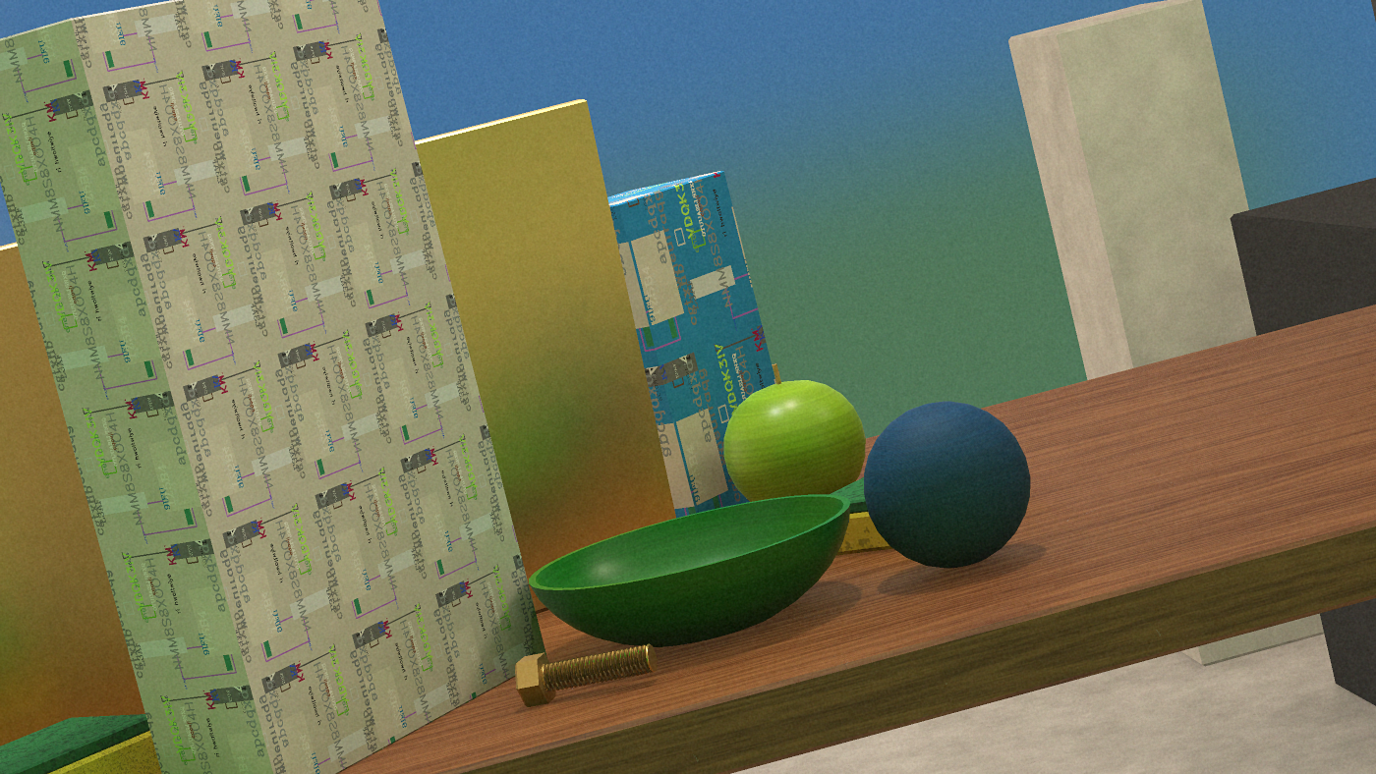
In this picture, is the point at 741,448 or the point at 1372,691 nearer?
the point at 741,448

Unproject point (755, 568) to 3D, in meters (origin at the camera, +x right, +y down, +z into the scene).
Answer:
(0.027, 0.074, 1.236)

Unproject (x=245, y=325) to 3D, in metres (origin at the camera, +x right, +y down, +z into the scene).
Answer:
(-0.173, -0.024, 1.182)

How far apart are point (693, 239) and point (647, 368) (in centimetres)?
7.9

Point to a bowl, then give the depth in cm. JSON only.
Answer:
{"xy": [699, 589], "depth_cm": 123.3}

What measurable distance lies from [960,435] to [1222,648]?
2450mm

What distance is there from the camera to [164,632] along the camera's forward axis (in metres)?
1.171

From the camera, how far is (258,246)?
1.196 meters

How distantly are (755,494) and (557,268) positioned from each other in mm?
173

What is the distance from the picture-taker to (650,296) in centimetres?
153.4

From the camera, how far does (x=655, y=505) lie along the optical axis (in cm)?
145.2

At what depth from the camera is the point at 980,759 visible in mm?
3471

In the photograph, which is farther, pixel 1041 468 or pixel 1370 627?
pixel 1370 627

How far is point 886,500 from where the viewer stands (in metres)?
1.270

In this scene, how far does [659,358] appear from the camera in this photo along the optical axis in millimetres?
1534

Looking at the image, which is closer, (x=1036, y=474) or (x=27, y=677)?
(x=27, y=677)

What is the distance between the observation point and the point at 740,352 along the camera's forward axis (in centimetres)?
159.2

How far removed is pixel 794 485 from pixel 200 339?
423 mm
